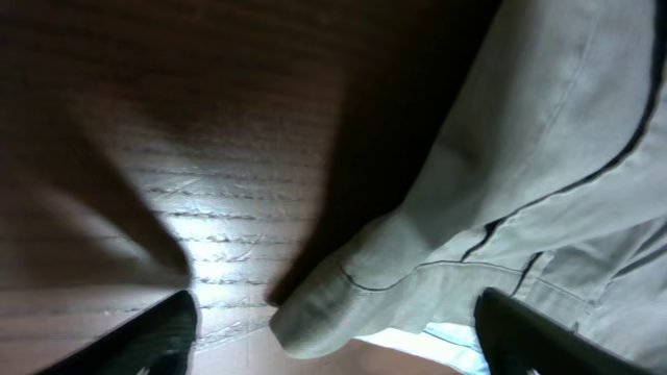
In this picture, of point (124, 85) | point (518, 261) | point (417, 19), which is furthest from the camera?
point (518, 261)

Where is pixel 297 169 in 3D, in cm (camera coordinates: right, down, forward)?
(-1.1, -0.5, 9.9)

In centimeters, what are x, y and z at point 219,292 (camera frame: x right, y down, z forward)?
(-3.7, 3.3, 10.6)

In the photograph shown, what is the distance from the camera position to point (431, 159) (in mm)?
92

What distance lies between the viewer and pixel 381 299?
0.11 meters

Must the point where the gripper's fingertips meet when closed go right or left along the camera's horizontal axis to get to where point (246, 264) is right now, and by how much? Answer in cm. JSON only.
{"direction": "left", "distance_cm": 2.7}

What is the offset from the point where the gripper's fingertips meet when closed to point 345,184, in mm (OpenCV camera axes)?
(4, -35, 13)

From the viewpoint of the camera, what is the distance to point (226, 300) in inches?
4.28

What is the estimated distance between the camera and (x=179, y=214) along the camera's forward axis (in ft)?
0.29

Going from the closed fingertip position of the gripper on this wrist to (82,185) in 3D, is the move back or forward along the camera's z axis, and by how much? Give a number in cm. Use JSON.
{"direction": "back", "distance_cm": 1.8}

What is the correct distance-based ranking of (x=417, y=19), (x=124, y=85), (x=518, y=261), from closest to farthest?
1. (x=124, y=85)
2. (x=417, y=19)
3. (x=518, y=261)

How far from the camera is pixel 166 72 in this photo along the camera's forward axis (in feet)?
0.24

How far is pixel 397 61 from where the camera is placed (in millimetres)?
97

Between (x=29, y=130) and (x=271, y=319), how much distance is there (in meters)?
0.09

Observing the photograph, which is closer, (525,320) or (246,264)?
(525,320)

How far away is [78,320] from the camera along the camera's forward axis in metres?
0.09

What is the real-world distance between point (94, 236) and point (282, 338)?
0.06m

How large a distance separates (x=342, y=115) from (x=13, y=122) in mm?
73

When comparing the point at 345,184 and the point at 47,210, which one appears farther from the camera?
the point at 345,184

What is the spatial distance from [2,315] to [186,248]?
0.04 metres

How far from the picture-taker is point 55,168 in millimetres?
74

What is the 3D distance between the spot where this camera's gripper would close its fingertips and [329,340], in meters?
0.02

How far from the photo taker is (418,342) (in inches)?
6.38

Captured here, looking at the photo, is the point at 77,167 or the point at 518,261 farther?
the point at 518,261

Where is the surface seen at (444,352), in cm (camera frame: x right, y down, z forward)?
(5.7, 8.6, 17.6)

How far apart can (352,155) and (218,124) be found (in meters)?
0.04
